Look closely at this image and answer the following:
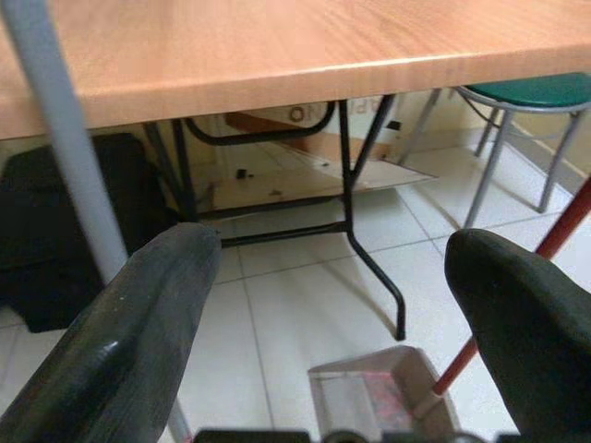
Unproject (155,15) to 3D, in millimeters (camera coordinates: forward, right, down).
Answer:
(308, -119, -173)

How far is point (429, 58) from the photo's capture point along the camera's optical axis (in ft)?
0.816

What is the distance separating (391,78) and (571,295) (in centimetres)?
21.5

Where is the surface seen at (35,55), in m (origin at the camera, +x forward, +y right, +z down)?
(0.172, -0.122, -0.078)

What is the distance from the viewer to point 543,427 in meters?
0.066

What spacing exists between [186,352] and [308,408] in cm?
75.7

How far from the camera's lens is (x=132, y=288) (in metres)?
0.067

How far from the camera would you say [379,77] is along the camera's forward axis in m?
0.248

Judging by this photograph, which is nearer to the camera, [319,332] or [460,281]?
[460,281]

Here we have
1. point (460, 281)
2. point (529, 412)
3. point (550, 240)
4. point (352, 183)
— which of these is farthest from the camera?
point (352, 183)

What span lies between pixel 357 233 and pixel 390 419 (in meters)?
0.507

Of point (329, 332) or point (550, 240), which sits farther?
point (329, 332)

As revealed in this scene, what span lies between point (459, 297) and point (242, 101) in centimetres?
18.7

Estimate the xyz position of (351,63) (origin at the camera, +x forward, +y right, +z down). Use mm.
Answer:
(241, 34, -104)

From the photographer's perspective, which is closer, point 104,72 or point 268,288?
point 104,72

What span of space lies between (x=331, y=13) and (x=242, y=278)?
765 mm

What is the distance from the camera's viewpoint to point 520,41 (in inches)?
10.49

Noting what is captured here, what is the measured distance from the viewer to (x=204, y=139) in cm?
76.4

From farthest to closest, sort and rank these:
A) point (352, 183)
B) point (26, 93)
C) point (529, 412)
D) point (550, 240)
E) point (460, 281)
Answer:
point (352, 183) → point (550, 240) → point (26, 93) → point (460, 281) → point (529, 412)

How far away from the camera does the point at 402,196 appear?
3.958 feet

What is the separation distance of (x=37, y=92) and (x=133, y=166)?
32.96 inches

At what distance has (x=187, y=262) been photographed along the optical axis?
0.265ft

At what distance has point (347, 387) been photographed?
77.5 centimetres
